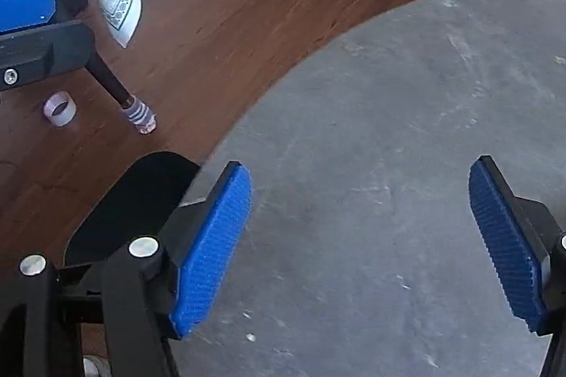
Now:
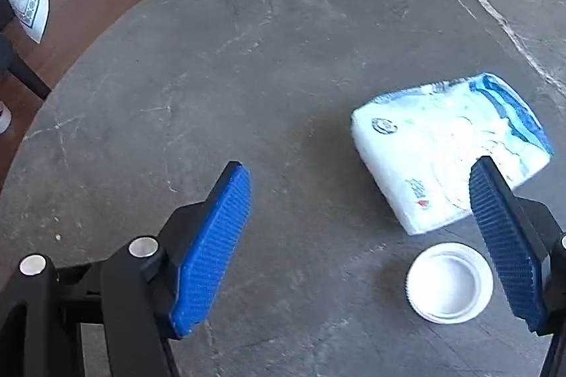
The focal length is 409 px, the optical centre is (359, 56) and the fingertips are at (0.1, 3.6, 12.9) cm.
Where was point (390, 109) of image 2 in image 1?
out of view
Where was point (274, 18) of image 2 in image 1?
[485, 91]
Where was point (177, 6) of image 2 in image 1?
[372, 62]
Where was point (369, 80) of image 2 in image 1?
out of view
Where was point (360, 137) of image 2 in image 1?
out of view
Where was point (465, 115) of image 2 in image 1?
out of view
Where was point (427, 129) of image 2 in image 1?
out of view
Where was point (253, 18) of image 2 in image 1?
[463, 88]
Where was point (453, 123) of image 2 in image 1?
out of view
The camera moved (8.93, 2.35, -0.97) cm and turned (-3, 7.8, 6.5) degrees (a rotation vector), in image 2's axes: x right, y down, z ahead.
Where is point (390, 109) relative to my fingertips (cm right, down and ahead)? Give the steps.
Match in image 1: out of view, so can't triangulate
Estimated depth: about 17.1 cm
Right of the camera = (x - centre x) * depth / focal length = (390 - 359) * 17.1 / 409 = 1.3 cm
Down from the camera = (y - centre y) * depth / focal length = (109 - 56) * 17.1 / 409 = 2.2 cm
Offset = (right, down, depth) - fingertips = (1.3, 2.2, 17.1) - (0.1, 3.6, 12.9) = (1.2, -1.4, 4.2) cm
Would closing now pinch that exact spot? no
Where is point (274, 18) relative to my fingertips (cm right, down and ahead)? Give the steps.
Match in image 1: (485, 91)
Lens distortion: small
With the camera's turn undone = (485, 91) rotated by (3, -7.8, -6.5) degrees = (428, 58)
Parallax in x = 428 - 274 = 154 px
Pixels from centre = 428 - 359 = 69 px
Depth = (focal length * move right - pixels from centre * move ahead) / parallax = (409 * 8.93 - 69 * (-0.97)) / 154 = (3652.37 - (-66.93)) / 154 = 3719.3 / 154 = 24.2 cm
Right of the camera = (x - centre x) * depth / focal length = (274 - 359) * 24.2 / 409 = -5.0 cm
Down from the camera = (y - centre y) * depth / focal length = (18 - 56) * 24.2 / 409 = -2.2 cm
Offset = (right, down, depth) - fingertips = (-5.0, -2.2, 24.2) - (0.1, 3.6, 12.9) = (-5.1, -5.8, 11.3) cm
Would closing now pinch that exact spot? no
